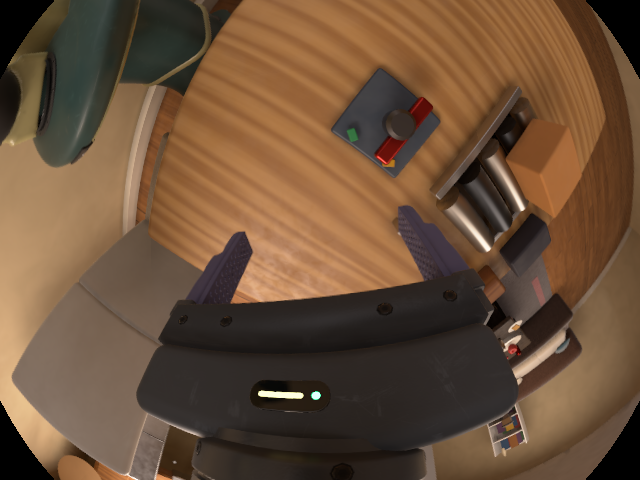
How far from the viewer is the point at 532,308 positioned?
5.982 ft

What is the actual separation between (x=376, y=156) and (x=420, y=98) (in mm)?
121

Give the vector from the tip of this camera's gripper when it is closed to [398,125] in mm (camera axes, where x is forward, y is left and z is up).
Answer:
(110, -111, 156)

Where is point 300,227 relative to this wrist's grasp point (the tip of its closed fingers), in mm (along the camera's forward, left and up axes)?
(299, 42, 19)

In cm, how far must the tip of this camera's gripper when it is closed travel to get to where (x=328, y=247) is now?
32.5

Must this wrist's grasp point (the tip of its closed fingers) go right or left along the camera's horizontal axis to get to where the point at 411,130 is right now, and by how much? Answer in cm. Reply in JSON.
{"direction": "right", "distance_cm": 13.2}

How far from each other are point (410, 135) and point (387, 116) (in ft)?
0.14

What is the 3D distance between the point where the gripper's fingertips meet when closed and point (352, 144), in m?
0.26

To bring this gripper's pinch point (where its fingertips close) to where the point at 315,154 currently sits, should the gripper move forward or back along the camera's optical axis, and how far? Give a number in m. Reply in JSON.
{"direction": "forward", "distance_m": 0.218}

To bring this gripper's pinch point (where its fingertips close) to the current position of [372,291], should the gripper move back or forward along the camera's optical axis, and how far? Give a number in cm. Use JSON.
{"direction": "back", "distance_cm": 8.8}

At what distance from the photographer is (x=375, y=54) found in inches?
10.46

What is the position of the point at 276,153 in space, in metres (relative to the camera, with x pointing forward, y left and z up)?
(0.371, 0.080, 0.160)

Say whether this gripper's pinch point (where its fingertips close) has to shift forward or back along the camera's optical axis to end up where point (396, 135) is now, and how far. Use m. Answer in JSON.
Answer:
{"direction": "forward", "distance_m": 0.119}

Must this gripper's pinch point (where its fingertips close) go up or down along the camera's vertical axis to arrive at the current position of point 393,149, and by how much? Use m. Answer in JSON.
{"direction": "up", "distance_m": 0.131}

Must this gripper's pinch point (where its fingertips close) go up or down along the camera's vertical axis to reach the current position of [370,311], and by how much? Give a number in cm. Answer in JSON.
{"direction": "down", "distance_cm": 2.7}

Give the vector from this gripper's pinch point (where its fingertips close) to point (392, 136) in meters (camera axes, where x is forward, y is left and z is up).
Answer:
(0.124, -0.105, 0.144)

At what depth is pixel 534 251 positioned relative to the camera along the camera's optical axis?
0.38 m

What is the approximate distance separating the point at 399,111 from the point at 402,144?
0.05m

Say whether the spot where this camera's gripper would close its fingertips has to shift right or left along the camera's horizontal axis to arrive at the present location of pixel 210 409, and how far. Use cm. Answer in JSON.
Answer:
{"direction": "left", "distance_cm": 2.7}

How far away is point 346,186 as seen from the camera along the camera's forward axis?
40.1 cm
